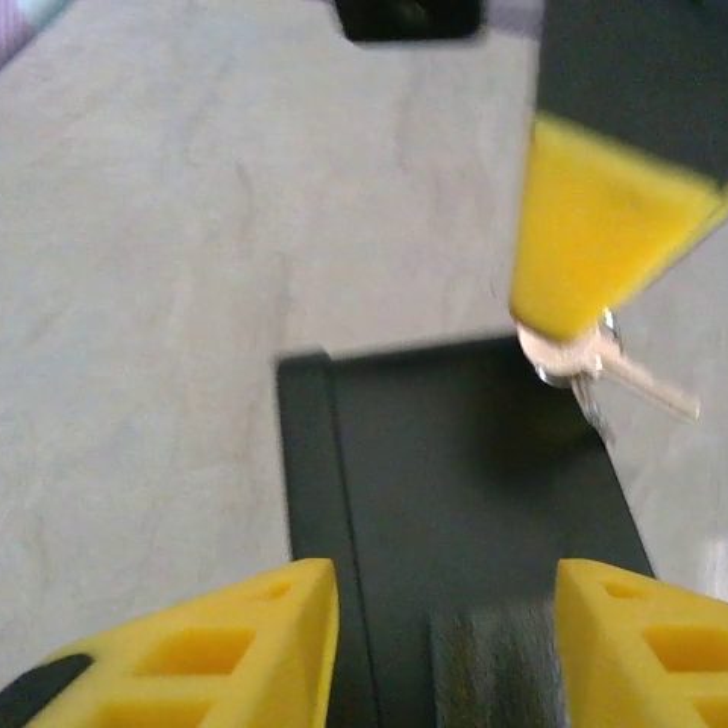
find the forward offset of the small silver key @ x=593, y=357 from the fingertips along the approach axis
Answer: The small silver key @ x=593, y=357: 4.2 centimetres.
